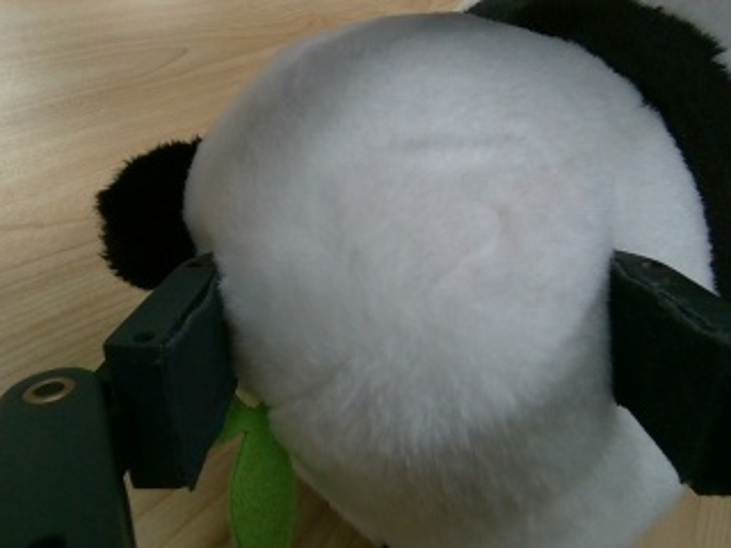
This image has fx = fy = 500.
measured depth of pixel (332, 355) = 0.079 meters.
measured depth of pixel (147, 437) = 0.067 meters.
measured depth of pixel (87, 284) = 0.153 meters.
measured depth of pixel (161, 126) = 0.204 meters.
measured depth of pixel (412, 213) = 0.080 meters.
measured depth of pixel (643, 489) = 0.085 meters.
